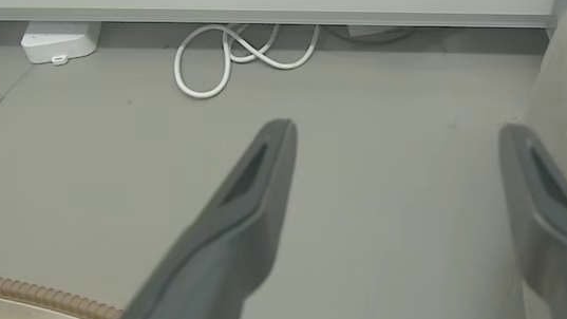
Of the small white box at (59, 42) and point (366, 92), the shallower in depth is point (366, 92).
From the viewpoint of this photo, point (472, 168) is 55.5 centimeters away.
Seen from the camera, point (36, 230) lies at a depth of 60.8 centimeters.
